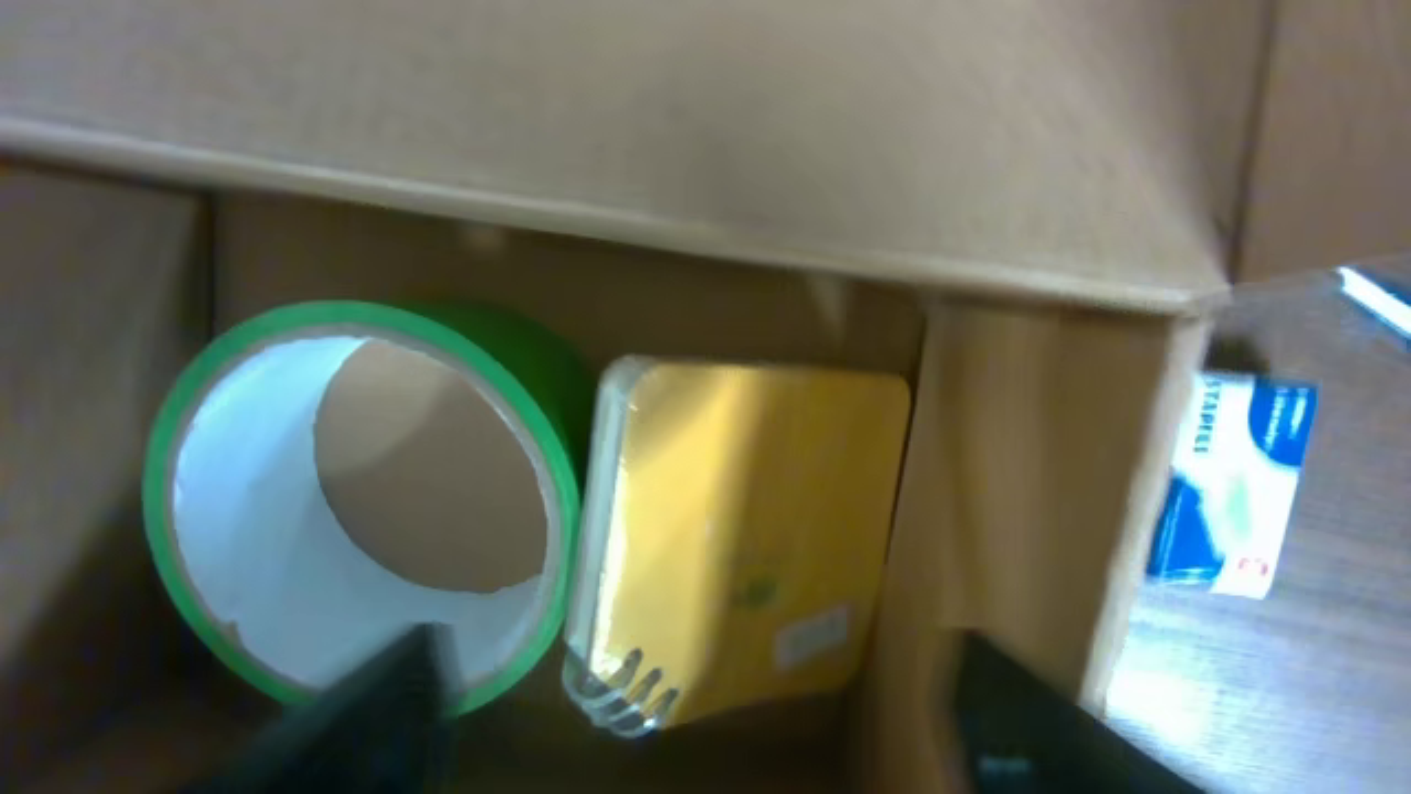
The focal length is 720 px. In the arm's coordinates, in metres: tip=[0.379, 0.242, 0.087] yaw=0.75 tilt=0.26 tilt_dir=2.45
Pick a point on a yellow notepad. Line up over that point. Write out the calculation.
Yellow notepad: at (746, 453)
Spot straight below the gripper: (708, 522)
Error right in the image ≈ 0.007 m
Error up in the image ≈ 0.014 m
Image right, in the arm's axes = (cos(yaw), sin(yaw)) = (cos(0.75), sin(0.75)) = (0.732, 0.682)
Image up, in the arm's axes = (-sin(yaw), cos(yaw)) = (-0.682, 0.732)
Move = error right × image right + error up × image up = 0.007 × (0.732, 0.682) + 0.014 × (-0.682, 0.732) = (-0.004, 0.015) m
New position = tip + move = (0.379, 0.242) + (-0.004, 0.015) = (0.375, 0.257) m
Length of the move = √((-0.004)² + 0.015²) = 0.016 m
Lined up to begin with (within 0.02 m)? 0.016 < 0.02, so yes
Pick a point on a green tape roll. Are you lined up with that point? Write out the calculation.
Green tape roll: at (292, 603)
Spot straight below the gripper: (708, 522)
Error right in the image ≈ -0.099 m
Error up in the image ≈ -0.027 m
Image right, in the arm's axes = (cos(yaw), sin(yaw)) = (cos(0.75), sin(0.75)) = (0.732, 0.682)
Image up, in the arm's axes = (-sin(yaw), cos(yaw)) = (-0.682, 0.732)
Move = error right × image right + error up × image up = -0.099 × (0.732, 0.682) + (-0.027) × (-0.682, 0.732) = (-0.054, -0.087) m
New position = tip + move = (0.379, 0.242) + (-0.054, -0.087) = (0.325, 0.155) m
Length of the move = √((-0.054)² + (-0.087)²) = 0.102 m
Lined up (within 0.02 m)? 0.102 ≥ 0.02, so no
